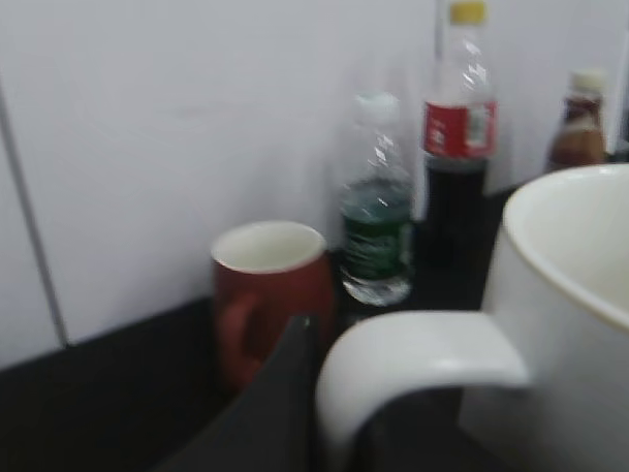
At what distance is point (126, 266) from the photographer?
40.1 cm

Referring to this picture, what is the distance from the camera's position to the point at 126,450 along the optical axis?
0.282 m

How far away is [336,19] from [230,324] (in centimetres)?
27.0

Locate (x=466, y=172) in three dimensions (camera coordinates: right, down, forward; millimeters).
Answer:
(122, -51, 408)

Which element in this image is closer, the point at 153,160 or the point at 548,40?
the point at 153,160

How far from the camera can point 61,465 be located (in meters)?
0.277

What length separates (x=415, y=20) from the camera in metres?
0.453

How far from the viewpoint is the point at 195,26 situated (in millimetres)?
365

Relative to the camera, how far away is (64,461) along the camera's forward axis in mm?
279

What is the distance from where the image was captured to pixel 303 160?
0.447m

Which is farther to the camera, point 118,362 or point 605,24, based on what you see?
point 605,24

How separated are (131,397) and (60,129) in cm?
18.4

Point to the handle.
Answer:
(401, 351)

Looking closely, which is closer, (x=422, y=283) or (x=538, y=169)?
(x=422, y=283)

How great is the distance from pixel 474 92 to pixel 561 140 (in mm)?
151

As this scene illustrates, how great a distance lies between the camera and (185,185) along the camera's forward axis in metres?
0.402

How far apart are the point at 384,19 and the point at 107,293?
0.324m

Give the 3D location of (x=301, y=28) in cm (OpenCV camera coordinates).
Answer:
(-1.1, -16.7, 40.4)
